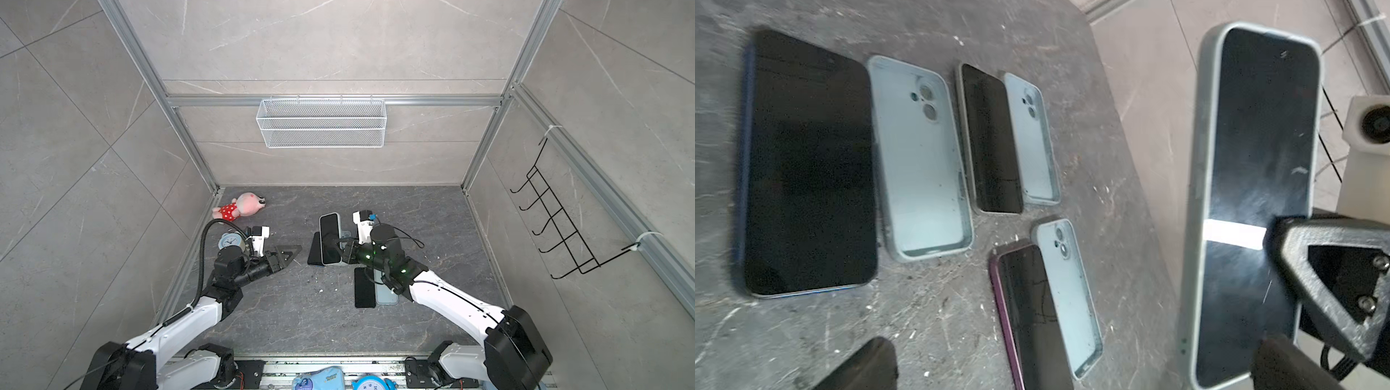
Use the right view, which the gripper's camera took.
The largest phone near (809, 166): how long in millimeters? 146
please estimate depth for the largest phone near (809, 166)
[millimeters] 224
